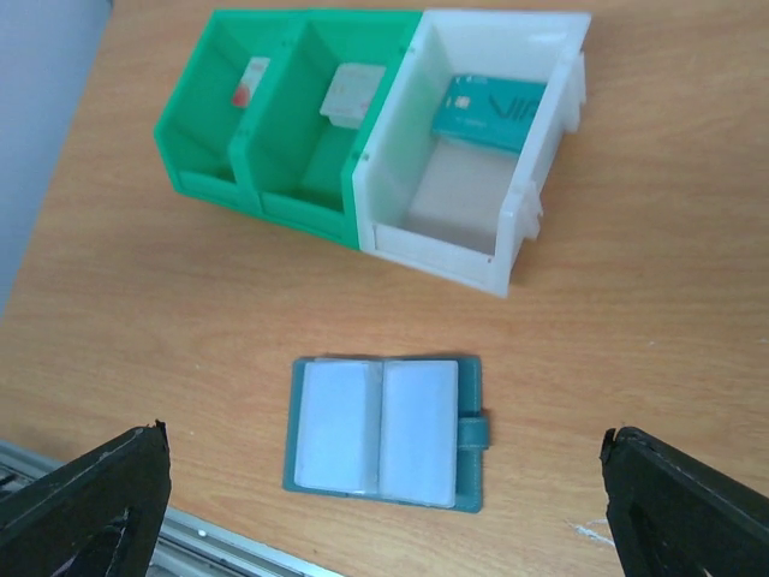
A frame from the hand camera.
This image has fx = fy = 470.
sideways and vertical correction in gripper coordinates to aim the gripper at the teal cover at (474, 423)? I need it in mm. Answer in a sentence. Shift 60 mm right and 149 mm down.
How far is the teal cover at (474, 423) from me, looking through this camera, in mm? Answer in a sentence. The depth is 315 mm.
